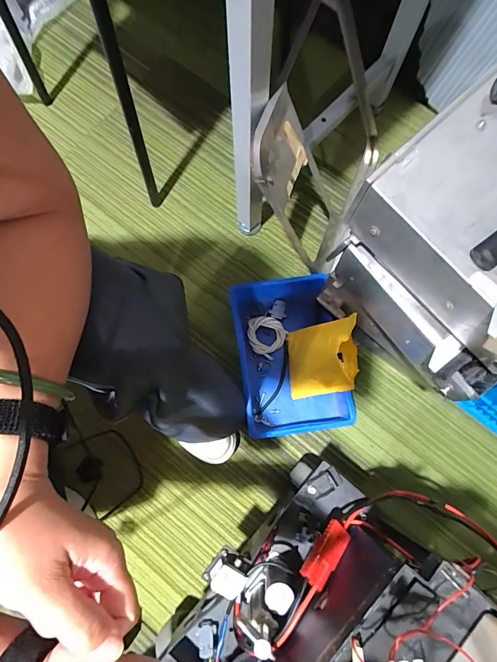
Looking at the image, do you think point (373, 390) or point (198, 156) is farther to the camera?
point (198, 156)

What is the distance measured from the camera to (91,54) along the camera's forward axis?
1043 millimetres

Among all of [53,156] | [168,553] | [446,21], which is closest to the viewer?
[53,156]

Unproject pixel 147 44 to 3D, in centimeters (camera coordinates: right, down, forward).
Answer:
(-28.6, -81.3, 108.9)

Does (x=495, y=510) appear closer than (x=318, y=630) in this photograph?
No

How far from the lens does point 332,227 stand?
0.79 metres

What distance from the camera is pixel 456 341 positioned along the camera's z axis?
0.44 metres

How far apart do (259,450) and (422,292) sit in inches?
17.50

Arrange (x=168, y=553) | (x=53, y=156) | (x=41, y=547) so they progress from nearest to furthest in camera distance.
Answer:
(x=41, y=547) < (x=53, y=156) < (x=168, y=553)

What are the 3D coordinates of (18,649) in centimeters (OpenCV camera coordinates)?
(-13.4, 18.6, 19.1)

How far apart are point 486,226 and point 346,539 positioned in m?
0.41

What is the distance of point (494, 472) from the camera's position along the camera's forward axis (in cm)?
69.2

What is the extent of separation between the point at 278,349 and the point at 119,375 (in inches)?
18.78

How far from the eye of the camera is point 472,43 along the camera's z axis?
775 millimetres

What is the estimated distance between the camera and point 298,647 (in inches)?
15.66

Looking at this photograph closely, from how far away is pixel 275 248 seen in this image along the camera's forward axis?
0.84m

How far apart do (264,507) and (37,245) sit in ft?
2.02

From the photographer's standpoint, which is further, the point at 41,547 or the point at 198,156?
the point at 198,156

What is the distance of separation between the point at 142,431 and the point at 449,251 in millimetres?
620

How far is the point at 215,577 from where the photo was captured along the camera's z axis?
1.510 ft

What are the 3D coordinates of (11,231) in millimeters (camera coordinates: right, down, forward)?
(-154, -63, 238)

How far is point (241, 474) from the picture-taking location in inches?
27.23

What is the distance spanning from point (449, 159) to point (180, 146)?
0.74 m
